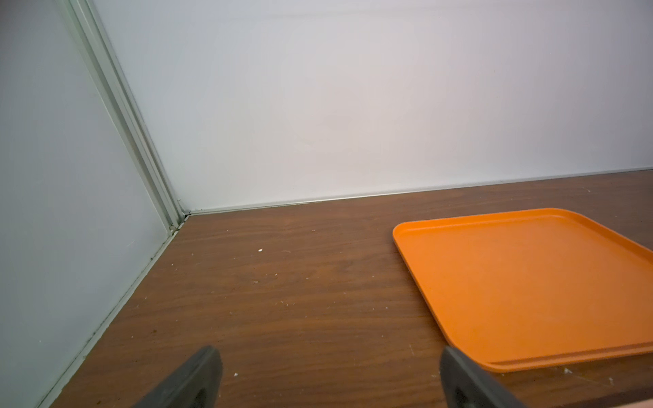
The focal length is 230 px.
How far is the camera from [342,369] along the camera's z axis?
223 millimetres

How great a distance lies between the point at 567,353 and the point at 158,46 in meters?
0.68

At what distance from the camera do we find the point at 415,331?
24.9 cm

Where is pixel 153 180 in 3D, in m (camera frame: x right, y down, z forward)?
(-0.363, -0.059, 0.478)

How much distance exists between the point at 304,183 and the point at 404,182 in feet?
0.78

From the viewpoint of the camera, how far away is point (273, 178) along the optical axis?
1.733 feet

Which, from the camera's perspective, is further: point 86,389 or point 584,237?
point 584,237

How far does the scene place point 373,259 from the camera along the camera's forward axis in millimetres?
349

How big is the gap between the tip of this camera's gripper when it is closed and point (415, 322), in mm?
204

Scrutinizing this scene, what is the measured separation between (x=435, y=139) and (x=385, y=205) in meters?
0.18

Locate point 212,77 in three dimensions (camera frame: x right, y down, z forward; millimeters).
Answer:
(-216, -237, 432)

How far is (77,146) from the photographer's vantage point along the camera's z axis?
13.16 inches

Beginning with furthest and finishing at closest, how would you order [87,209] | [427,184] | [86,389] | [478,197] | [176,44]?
[427,184]
[478,197]
[176,44]
[87,209]
[86,389]

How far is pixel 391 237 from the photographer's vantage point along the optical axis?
1.283 feet

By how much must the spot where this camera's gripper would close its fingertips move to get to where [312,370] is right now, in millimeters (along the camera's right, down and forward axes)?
(-14, 96, 129)

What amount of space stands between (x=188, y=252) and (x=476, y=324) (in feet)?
1.44

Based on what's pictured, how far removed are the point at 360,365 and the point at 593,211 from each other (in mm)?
524

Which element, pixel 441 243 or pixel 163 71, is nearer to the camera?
pixel 441 243

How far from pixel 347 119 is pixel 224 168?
0.959 feet

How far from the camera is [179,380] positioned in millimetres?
71

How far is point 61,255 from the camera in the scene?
0.30m

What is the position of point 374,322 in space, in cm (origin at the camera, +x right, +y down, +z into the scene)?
(5.5, 12.0, 26.3)

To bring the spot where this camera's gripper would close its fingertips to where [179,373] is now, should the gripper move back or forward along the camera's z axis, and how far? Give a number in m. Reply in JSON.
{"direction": "back", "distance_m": 0.021}

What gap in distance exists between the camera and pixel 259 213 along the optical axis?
0.48m

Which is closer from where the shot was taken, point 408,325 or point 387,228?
point 408,325

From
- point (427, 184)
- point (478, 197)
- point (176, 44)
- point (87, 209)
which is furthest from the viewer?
point (427, 184)

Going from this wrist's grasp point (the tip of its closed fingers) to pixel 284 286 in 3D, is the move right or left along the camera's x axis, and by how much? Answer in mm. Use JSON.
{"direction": "left", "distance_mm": 59}
